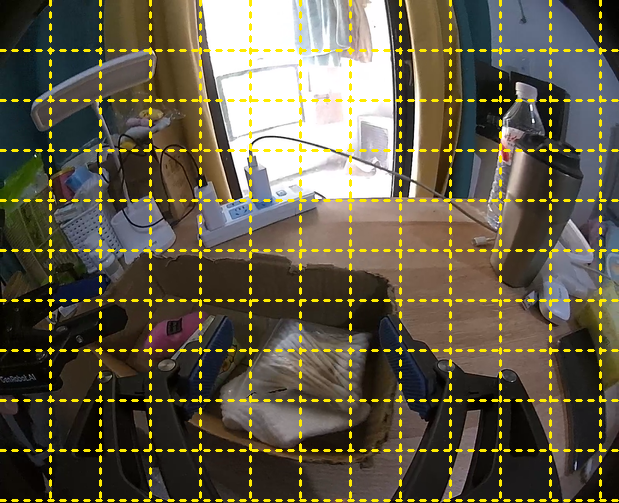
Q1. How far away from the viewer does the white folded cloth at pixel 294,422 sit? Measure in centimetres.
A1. about 10.7 cm

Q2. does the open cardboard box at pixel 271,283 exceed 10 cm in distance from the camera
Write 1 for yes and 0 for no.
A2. 1

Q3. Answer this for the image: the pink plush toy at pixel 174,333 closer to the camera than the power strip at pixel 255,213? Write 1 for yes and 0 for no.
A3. 1

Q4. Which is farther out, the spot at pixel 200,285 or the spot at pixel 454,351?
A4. the spot at pixel 200,285

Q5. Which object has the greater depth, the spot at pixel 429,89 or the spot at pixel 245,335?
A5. the spot at pixel 429,89

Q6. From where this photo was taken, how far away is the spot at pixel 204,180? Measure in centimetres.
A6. about 30.6 cm

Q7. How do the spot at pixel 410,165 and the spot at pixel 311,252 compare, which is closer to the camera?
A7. the spot at pixel 311,252

